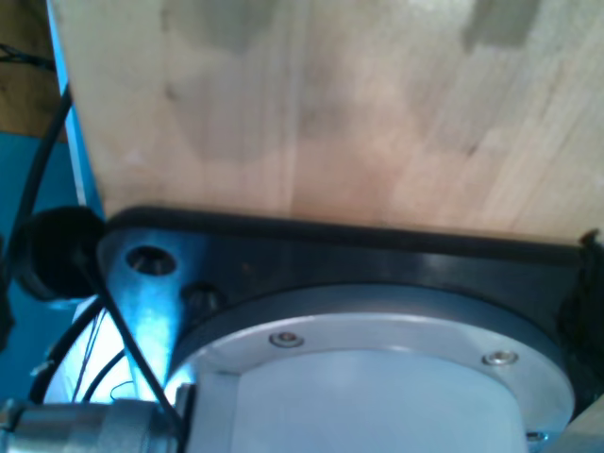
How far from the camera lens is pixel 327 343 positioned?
142 millimetres

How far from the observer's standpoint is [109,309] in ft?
0.490

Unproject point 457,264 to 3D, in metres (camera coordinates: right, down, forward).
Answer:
(0.037, 0.008, 0.136)

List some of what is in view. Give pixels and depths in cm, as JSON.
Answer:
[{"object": "black plate", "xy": [378, 259], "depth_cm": 13.5}]

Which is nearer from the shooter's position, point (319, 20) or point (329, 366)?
point (319, 20)

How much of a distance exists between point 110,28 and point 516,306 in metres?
0.112

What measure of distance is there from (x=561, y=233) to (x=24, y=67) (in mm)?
1248

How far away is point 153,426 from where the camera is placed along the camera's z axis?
147mm

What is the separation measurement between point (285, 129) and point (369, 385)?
0.205 ft

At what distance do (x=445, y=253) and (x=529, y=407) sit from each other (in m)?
0.064

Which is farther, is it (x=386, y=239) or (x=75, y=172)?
(x=75, y=172)

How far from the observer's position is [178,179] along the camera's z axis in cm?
12.6

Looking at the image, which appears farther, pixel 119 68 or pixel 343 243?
pixel 343 243

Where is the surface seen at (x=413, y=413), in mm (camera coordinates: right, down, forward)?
(26, 41, 131)

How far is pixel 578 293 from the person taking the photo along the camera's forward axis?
0.141m

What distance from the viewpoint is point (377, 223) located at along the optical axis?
134 mm

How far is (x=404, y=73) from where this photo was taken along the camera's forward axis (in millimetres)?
103

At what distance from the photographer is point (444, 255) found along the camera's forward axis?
5.28 inches
